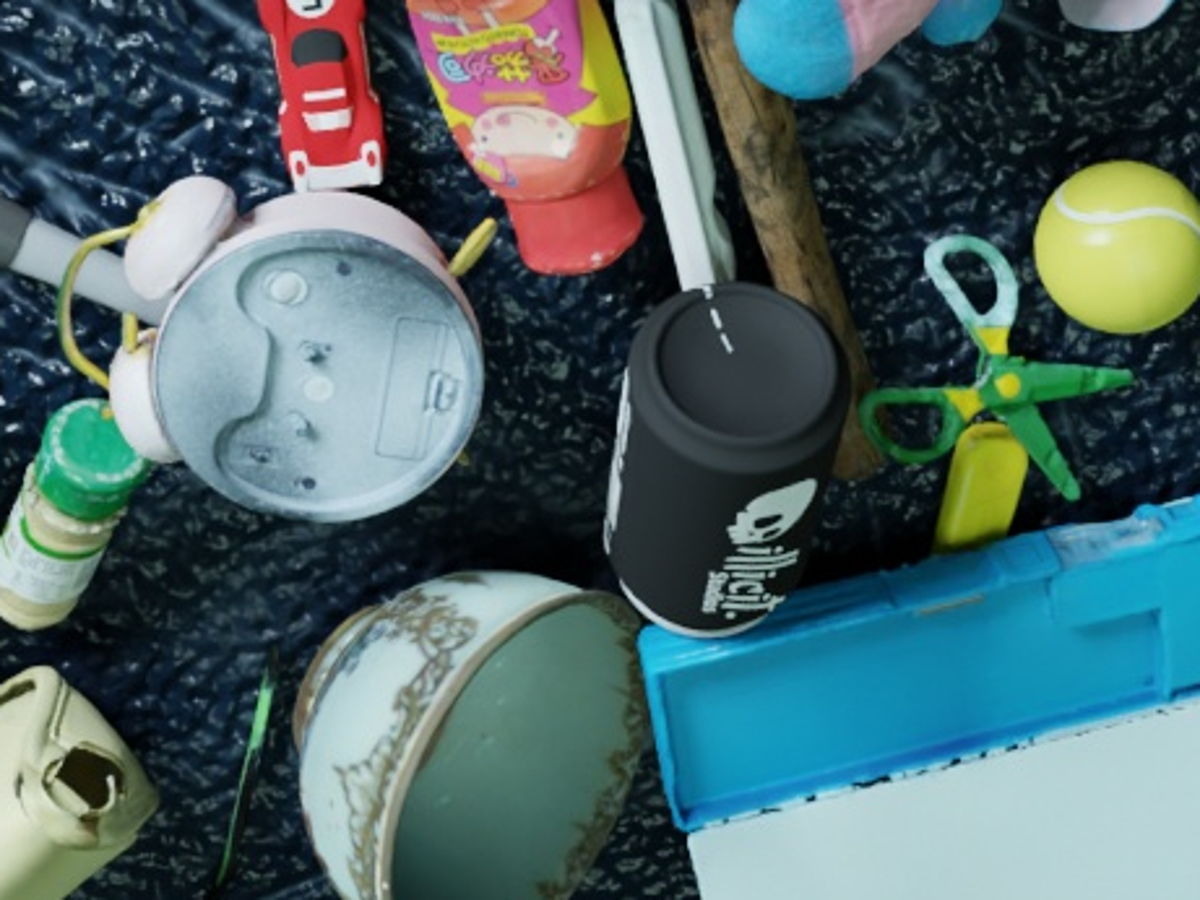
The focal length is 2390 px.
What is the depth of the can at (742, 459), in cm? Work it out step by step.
Endpoints: (767, 287), (668, 630)
True span ≈ 13.4 cm
Apparent span = √((767 - 668)² + (630 - 287)²) = 357 px
Distance = focal length · true span / apparent span = 2390 · 13.4 / 357 = 89.7 cm
